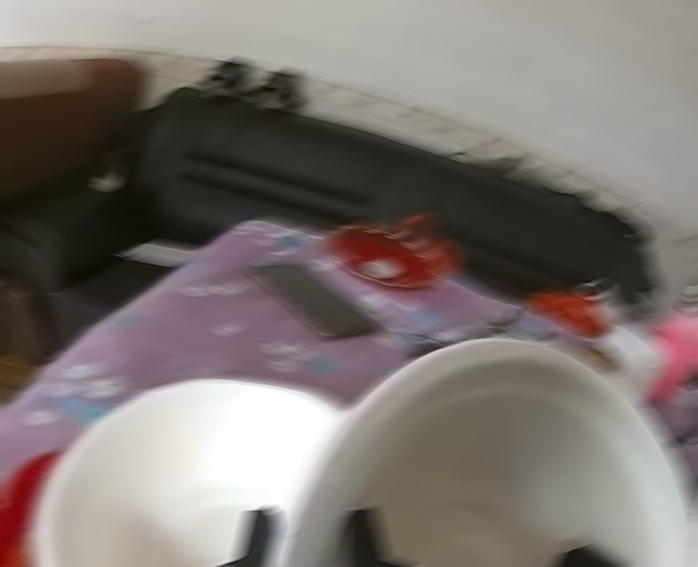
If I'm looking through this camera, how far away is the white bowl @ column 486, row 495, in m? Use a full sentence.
The white bowl @ column 486, row 495 has a depth from the camera of 0.14 meters.
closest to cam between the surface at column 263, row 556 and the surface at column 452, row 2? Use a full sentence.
Of the surface at column 263, row 556 and the surface at column 452, row 2, nearest the camera position is the surface at column 263, row 556.
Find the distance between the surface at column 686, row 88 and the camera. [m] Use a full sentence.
The distance from the camera to the surface at column 686, row 88 is 1.53 meters.
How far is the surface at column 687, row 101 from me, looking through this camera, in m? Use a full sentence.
The surface at column 687, row 101 is at a depth of 1.55 meters.
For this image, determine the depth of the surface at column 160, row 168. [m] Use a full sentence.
The surface at column 160, row 168 appears at a camera distance of 1.56 meters.
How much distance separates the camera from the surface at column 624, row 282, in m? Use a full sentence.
By my estimate, the surface at column 624, row 282 is 1.56 meters from the camera.
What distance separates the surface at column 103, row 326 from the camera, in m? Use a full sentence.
From where the picture was taken, the surface at column 103, row 326 is about 0.42 meters away.
